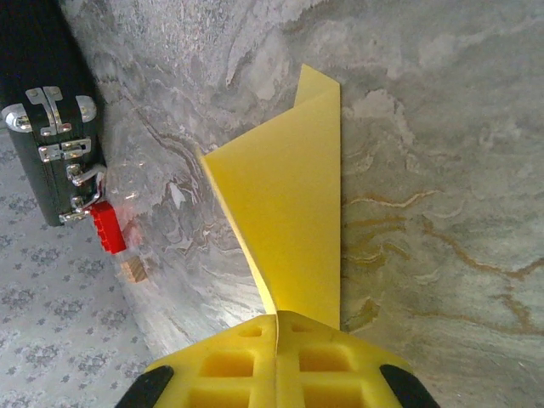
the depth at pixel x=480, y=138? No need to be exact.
3 in.
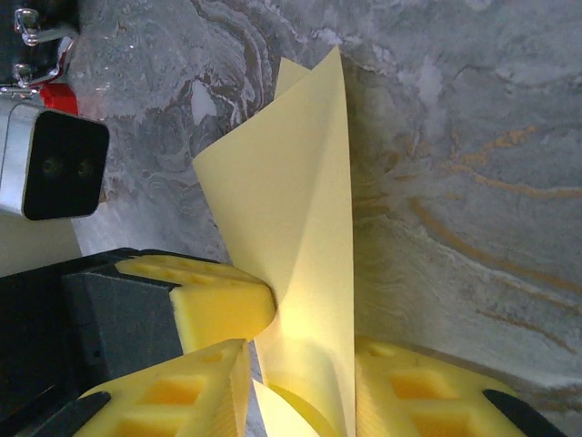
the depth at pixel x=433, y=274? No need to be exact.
3 in.
